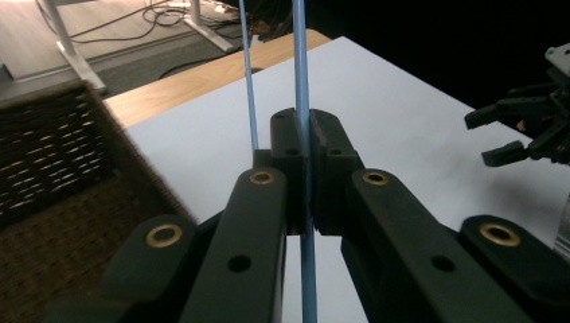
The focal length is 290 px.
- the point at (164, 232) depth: 6.5 centimeters
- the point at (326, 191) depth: 8.8 centimeters
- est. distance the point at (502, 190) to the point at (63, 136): 55.6 centimeters
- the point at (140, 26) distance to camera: 183.1 centimeters
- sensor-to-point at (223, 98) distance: 46.6 centimeters
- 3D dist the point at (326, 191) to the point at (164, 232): 4.6 centimeters
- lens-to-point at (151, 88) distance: 48.8 centimeters
